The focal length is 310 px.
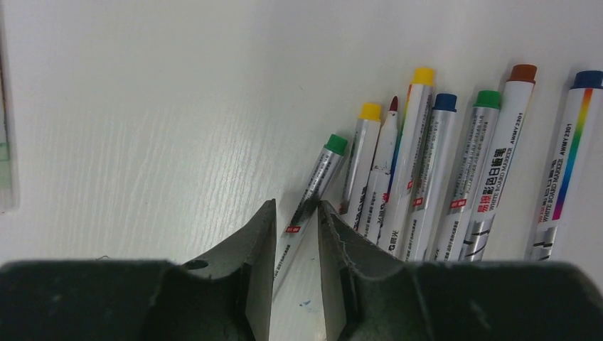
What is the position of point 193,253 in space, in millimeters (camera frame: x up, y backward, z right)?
(-45, -171, -59)

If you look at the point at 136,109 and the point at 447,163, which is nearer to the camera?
the point at 447,163

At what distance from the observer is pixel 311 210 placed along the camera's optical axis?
15.5 centimetres

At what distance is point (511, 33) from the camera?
5.38 inches

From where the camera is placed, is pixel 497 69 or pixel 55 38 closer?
pixel 497 69

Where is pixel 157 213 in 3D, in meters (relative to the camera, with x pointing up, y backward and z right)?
(-0.023, -0.171, -0.080)

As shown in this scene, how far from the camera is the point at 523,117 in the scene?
133mm

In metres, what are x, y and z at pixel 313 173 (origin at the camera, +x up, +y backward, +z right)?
(-0.001, -0.153, 0.007)

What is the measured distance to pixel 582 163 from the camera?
0.133m

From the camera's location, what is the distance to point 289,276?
16.4 centimetres

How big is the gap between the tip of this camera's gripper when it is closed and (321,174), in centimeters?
2.0

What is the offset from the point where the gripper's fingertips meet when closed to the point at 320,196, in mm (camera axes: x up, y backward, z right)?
(5, -3, 12)

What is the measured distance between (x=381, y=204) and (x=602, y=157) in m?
0.098

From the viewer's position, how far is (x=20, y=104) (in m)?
0.175

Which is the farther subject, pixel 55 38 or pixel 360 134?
pixel 55 38

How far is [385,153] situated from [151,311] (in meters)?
0.131

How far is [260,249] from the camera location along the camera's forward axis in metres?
0.087

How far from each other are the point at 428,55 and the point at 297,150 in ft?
0.250

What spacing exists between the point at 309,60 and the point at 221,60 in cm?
4.5

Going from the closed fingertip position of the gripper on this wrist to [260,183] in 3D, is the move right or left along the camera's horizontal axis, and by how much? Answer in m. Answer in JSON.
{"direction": "left", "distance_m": 0.019}

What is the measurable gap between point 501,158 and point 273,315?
13.8 centimetres

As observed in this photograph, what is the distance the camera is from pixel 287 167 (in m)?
0.158

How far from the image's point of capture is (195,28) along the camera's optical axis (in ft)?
0.514

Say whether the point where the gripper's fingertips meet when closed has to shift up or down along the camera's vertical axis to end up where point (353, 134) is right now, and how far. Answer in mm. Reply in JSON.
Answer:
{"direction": "up", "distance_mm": 35}

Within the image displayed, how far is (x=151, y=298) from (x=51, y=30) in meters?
0.203
